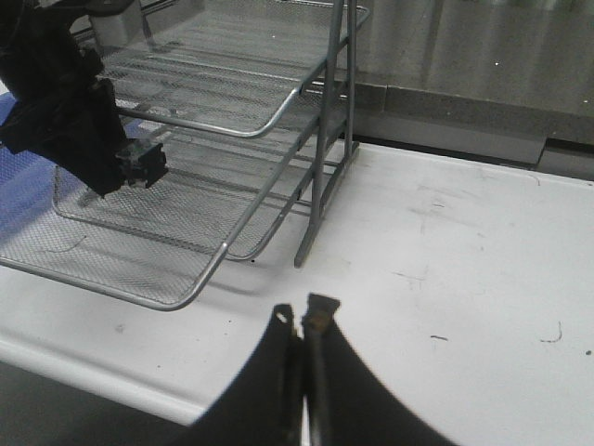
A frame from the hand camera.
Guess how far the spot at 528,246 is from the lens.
It's about 20.6 inches away.
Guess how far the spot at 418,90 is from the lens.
It's about 25.0 inches away.
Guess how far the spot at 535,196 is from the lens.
It's about 23.8 inches away.
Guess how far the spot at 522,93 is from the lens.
It's about 25.0 inches away.
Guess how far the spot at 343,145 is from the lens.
It's about 26.0 inches away.
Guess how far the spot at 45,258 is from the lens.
It's about 19.0 inches away.
